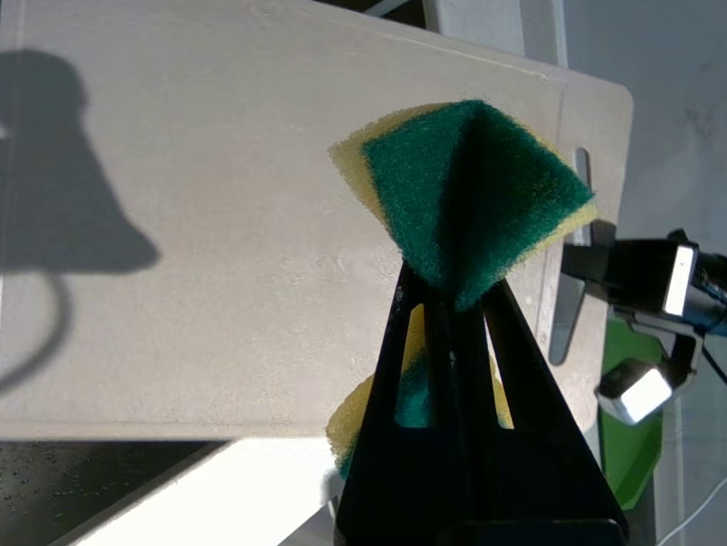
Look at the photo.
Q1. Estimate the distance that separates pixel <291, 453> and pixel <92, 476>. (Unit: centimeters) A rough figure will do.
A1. 14cm

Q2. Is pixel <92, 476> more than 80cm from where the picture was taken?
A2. nope

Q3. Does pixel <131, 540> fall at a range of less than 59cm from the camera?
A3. yep

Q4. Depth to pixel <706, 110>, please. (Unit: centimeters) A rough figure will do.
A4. 54cm

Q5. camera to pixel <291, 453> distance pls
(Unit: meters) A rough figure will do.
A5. 0.42m

